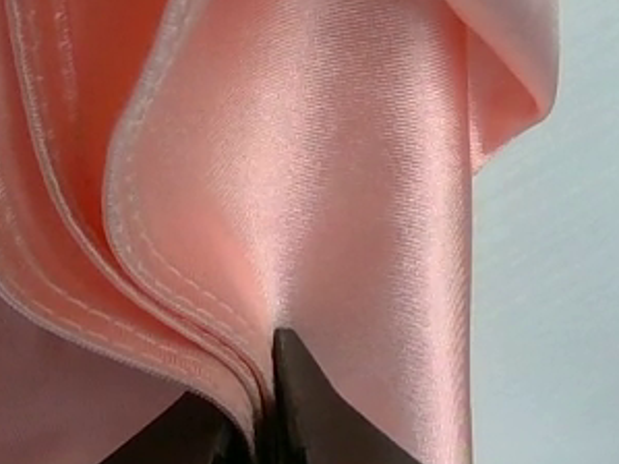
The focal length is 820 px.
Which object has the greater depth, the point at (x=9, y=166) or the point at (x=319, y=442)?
The point at (x=9, y=166)
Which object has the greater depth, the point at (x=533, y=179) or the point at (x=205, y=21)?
The point at (x=533, y=179)
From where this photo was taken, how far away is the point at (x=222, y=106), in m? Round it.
0.13 meters
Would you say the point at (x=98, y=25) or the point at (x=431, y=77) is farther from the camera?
The point at (x=431, y=77)
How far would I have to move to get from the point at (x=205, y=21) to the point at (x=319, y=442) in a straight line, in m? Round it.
0.07 meters
